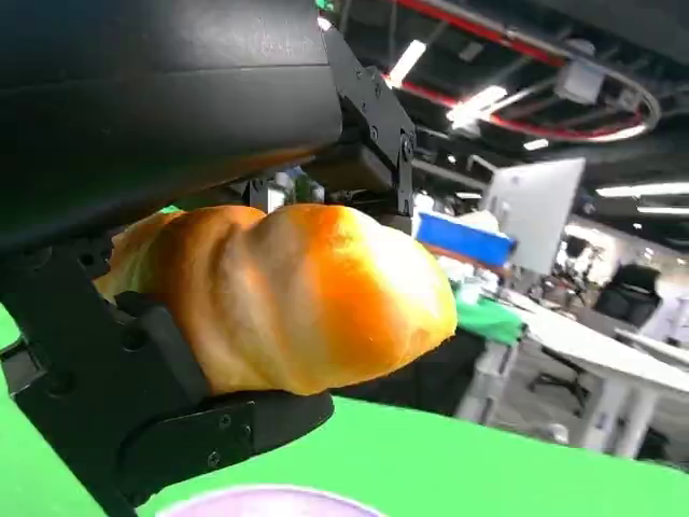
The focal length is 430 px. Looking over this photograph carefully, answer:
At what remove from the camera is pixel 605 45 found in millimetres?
3545

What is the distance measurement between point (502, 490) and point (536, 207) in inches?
45.87

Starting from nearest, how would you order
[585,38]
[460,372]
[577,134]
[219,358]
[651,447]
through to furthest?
[219,358], [460,372], [651,447], [585,38], [577,134]

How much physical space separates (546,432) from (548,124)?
4.087 metres

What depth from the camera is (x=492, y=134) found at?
5513 millimetres

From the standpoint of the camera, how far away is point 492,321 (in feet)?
2.985

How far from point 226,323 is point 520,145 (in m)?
6.059

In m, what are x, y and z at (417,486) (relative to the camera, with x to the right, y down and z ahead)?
(0.055, 0.185, 0.344)

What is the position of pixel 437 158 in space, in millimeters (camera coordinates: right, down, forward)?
(1160, -1352, 5645)

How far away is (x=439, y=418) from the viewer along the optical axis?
19.17 inches

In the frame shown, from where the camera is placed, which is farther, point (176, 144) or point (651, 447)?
point (651, 447)

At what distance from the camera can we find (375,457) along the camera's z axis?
0.366 meters

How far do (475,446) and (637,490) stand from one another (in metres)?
0.184

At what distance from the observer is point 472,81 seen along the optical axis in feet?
15.908

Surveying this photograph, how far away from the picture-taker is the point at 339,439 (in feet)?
1.235

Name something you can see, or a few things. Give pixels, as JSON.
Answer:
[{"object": "plate", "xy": [269, 502]}, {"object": "bread", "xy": [312, 296]}]

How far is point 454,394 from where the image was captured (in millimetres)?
934
